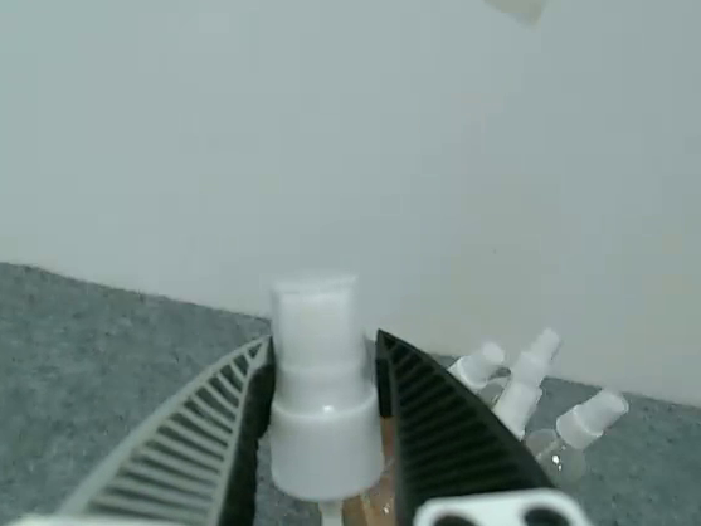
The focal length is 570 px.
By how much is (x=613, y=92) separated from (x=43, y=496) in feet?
1.622

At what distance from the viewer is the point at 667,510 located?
44.1 centimetres

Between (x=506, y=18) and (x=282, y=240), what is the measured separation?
0.868ft

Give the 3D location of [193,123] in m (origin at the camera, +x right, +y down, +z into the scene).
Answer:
(-0.129, -0.114, 0.467)

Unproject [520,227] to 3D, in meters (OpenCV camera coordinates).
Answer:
(0.162, -0.034, 0.538)

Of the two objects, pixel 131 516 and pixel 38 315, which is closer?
pixel 131 516

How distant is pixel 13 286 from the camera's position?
41.4cm

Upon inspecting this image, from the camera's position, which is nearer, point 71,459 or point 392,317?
point 71,459

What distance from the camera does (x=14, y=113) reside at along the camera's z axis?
1.478ft

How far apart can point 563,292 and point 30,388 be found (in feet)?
1.553

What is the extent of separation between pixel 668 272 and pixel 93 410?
53.2 cm

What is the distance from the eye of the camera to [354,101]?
0.469 metres

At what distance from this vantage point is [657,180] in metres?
0.519

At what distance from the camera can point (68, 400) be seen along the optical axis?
34.7cm

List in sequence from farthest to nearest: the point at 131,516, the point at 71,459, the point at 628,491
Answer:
the point at 628,491
the point at 71,459
the point at 131,516

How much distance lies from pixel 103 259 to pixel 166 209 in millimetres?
74

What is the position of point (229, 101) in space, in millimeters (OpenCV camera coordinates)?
(-98, -131, 461)

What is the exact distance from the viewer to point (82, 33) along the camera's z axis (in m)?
0.427

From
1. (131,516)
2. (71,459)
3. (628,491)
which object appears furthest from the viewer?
(628,491)

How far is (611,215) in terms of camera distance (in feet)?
1.760

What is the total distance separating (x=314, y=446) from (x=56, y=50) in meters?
0.428

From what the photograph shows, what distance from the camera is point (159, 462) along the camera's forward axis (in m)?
0.085

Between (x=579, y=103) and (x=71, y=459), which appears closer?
(x=71, y=459)
